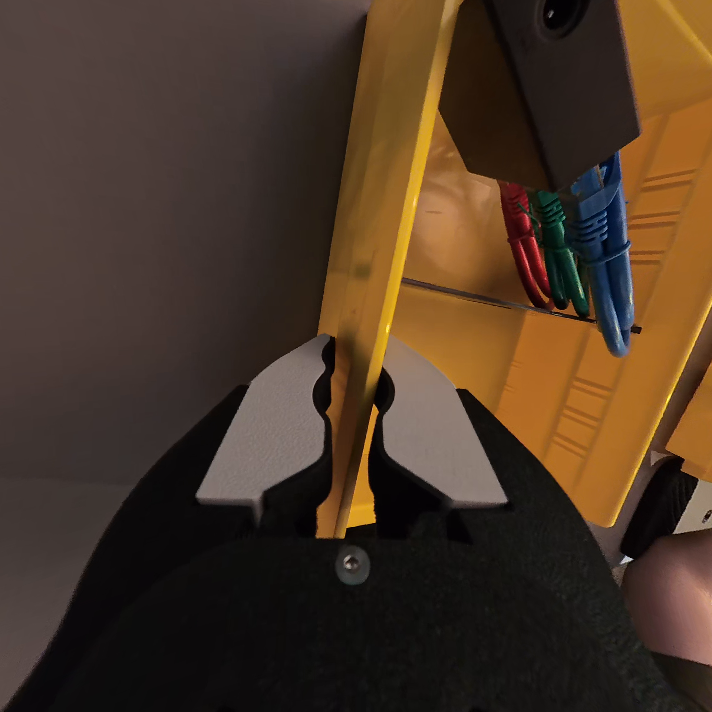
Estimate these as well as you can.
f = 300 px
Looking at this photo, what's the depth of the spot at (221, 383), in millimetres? 178 mm
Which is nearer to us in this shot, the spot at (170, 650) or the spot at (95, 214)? the spot at (170, 650)
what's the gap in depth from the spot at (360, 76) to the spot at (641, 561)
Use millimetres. 353 mm
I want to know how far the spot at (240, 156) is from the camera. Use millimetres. 151 mm
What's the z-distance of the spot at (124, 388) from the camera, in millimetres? 160 mm
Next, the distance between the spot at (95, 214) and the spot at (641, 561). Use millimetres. 812 mm
